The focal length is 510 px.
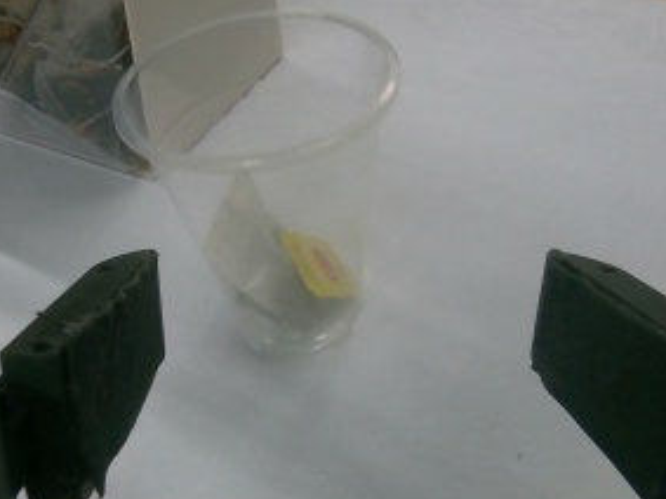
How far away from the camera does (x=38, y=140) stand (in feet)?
0.817

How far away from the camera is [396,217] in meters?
0.222

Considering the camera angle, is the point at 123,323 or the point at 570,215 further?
the point at 570,215

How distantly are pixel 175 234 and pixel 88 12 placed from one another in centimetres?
9.4

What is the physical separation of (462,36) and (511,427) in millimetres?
242

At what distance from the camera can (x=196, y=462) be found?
159 mm

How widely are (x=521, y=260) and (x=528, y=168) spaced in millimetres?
55

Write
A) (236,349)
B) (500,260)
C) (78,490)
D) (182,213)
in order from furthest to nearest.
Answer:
(500,260) → (236,349) → (182,213) → (78,490)

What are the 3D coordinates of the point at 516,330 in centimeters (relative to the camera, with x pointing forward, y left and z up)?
(18.5, -6.4, -2.9)

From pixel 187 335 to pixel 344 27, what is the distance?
0.394 ft

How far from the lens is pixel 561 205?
8.75 inches

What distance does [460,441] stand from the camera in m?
0.161

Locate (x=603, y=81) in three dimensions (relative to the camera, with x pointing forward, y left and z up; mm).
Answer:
(278, -143, 89)

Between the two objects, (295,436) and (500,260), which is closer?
(295,436)

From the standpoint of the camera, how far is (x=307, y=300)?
164 millimetres

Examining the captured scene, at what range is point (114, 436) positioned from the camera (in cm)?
7.3

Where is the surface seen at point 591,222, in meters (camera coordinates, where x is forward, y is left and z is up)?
(0.215, -0.105, 0.011)

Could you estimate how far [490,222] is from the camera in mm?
218

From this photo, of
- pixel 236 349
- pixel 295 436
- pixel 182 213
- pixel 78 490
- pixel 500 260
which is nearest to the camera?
pixel 78 490

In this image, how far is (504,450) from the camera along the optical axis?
6.25 inches

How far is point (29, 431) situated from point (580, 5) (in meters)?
0.378

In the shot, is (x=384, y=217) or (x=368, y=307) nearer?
(x=368, y=307)

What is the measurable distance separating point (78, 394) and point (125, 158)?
7.54 inches
